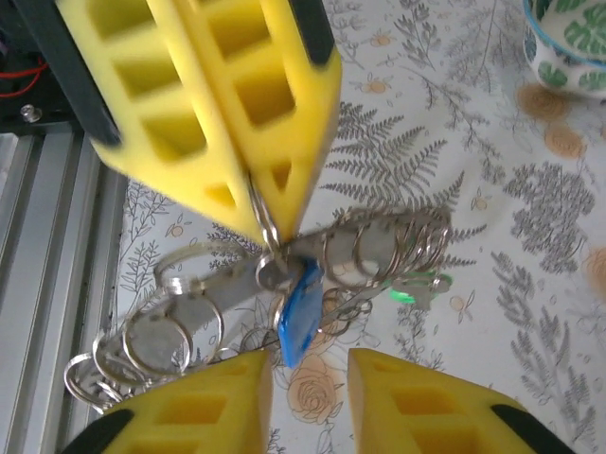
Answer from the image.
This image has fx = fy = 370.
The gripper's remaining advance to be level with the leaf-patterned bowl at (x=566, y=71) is 201 millimeters.
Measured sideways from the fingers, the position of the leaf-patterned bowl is 179 millimeters right.
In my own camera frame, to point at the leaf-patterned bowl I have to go up.
